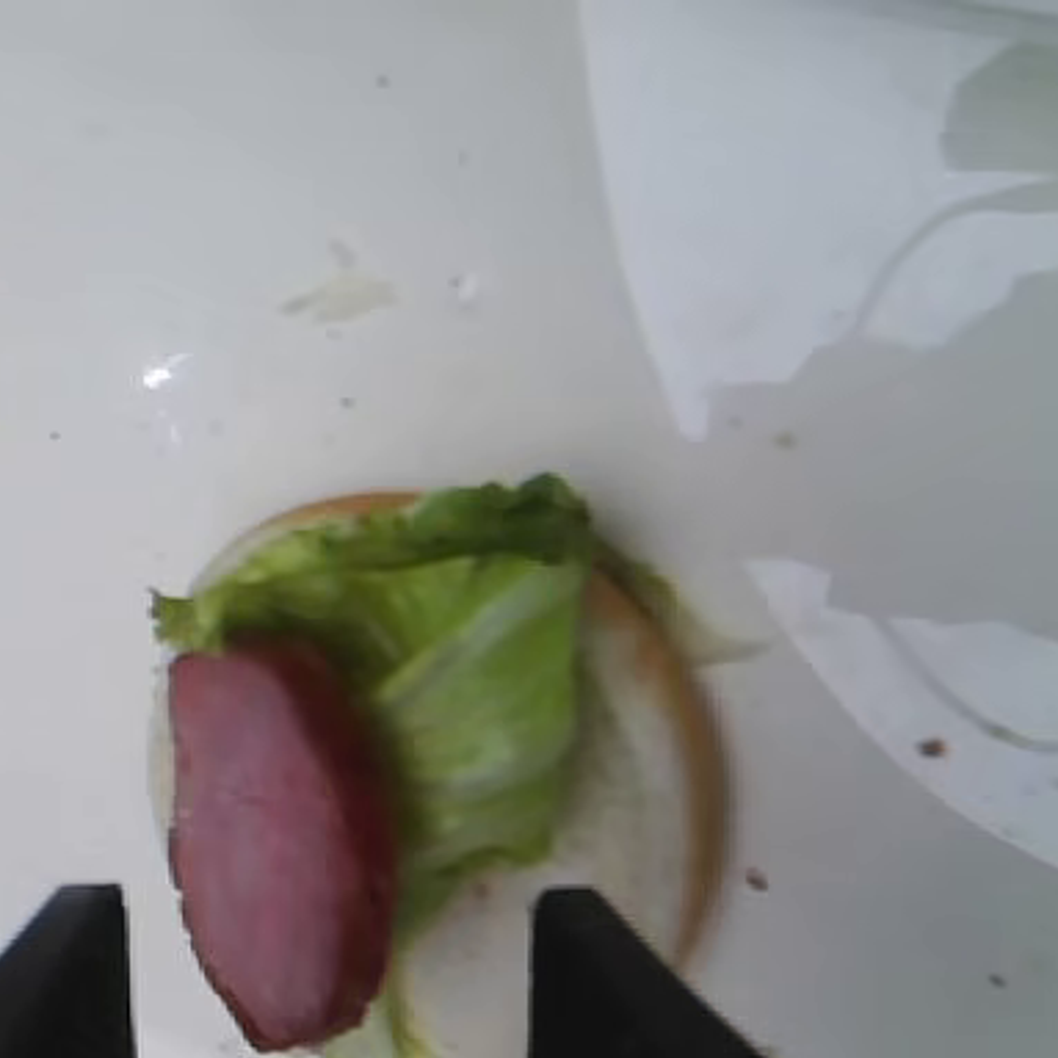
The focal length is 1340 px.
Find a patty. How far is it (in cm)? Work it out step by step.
Position in the image: (277, 838)
Edge pixels: (283, 642), (283, 1051)
Apparent span = 1051 - 642 = 409 px
Physical span ~ 5.7 cm
Depth = focal length * physical span / apparent span = 1340 * 5.7 / 409 = 18.7 cm
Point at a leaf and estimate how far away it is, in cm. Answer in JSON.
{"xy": [479, 650], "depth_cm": 16.5}
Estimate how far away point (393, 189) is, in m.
0.187
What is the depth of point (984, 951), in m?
0.180
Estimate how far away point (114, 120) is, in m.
0.205
